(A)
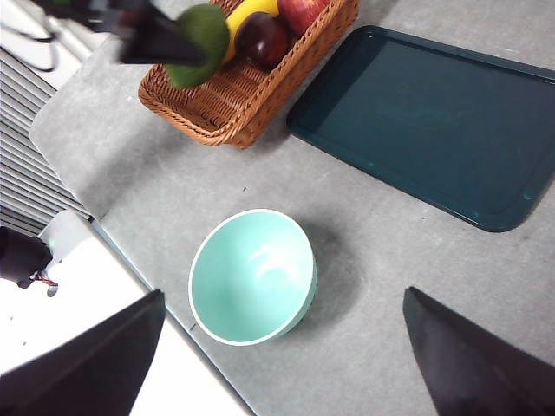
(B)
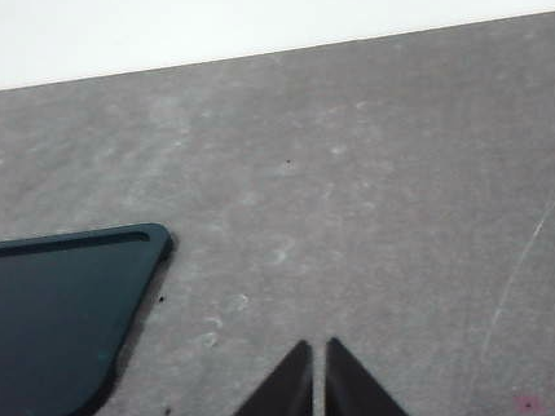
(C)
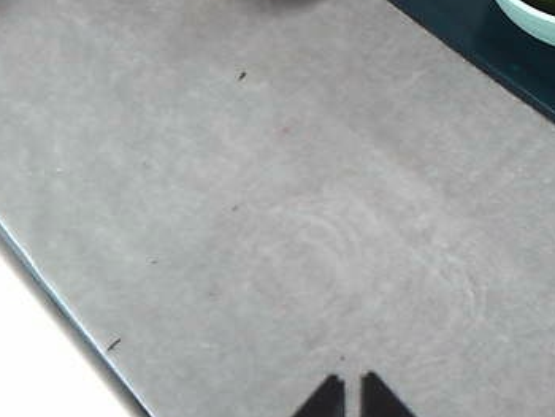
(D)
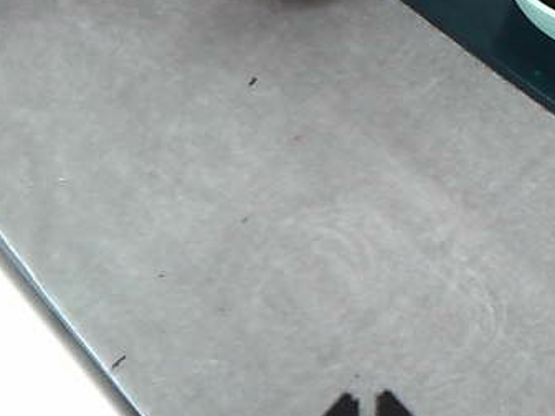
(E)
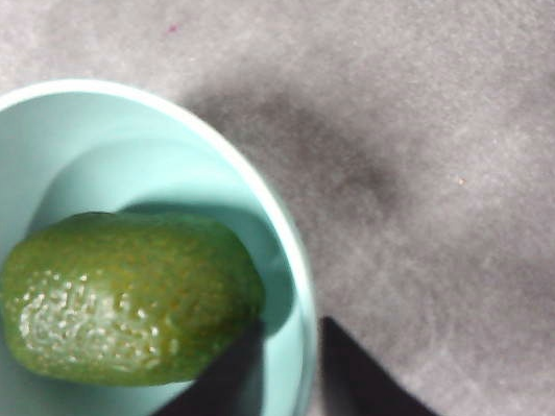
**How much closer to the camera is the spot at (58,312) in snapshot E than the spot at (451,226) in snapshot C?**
21.7 centimetres

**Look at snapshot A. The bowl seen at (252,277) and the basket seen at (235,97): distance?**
25.3 centimetres

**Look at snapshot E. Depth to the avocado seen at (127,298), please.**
11.8 centimetres

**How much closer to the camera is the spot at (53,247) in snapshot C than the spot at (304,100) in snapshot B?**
15.9 centimetres

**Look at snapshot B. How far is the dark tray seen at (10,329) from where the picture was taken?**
34.4 centimetres

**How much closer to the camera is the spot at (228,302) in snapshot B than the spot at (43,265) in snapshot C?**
7.1 centimetres

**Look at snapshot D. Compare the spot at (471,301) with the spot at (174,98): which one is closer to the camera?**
the spot at (471,301)

